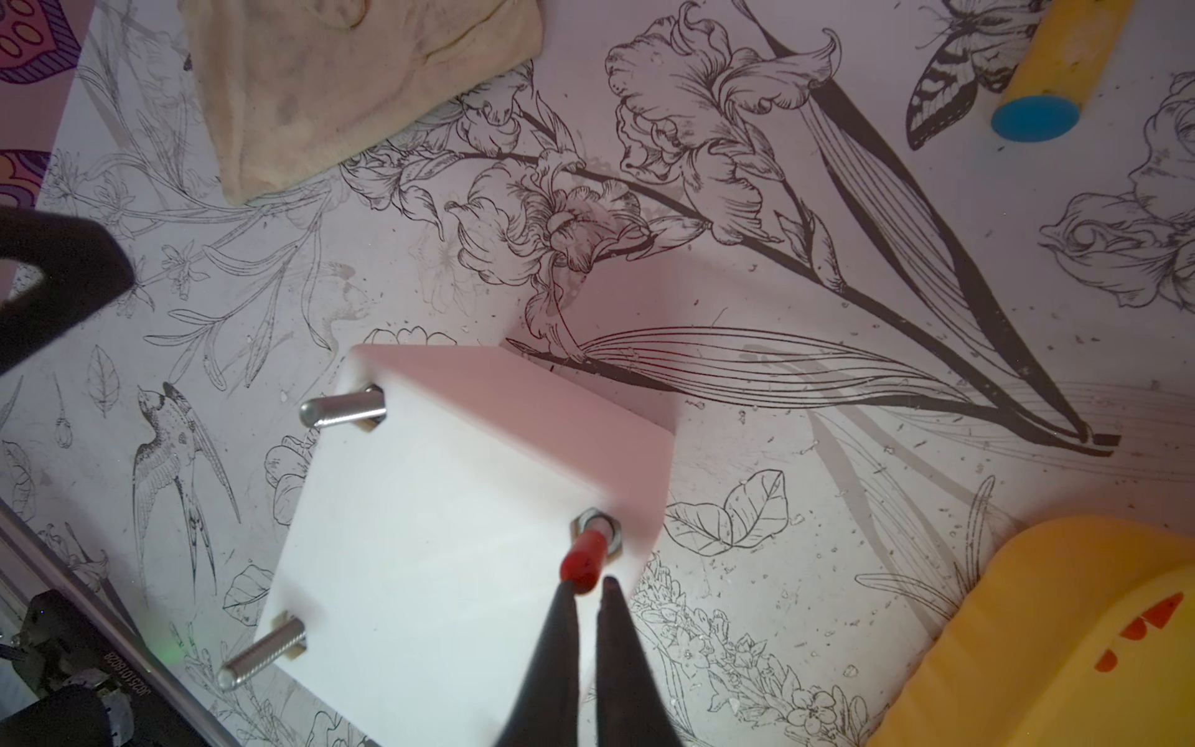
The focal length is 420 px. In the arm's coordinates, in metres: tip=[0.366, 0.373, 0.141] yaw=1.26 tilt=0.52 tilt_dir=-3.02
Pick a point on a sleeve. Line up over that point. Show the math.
Sleeve: at (585, 559)
Spot straight below the gripper: (604, 569)
Offset right in the picture ≈ -0.002 m
Offset up in the picture ≈ 0.009 m
Picture right, in the arm's axes = (cos(yaw), sin(yaw)) = (cos(1.26), sin(1.26)) = (0.306, 0.952)
Picture up, in the arm's axes = (-sin(yaw), cos(yaw)) = (-0.952, 0.306)
Move = offset right * picture right + offset up * picture up = -0.002 * (0.306, 0.952) + 0.009 * (-0.952, 0.306) = (-0.009, 0.001) m
Target = tip + move = (0.366, 0.373) + (-0.009, 0.001) = (0.357, 0.374) m
Length of the move = sqrt((-0.009)^2 + 0.001^2) = 0.009 m
Lined up before moving (within 0.02 m)? 0.009 < 0.02, so yes
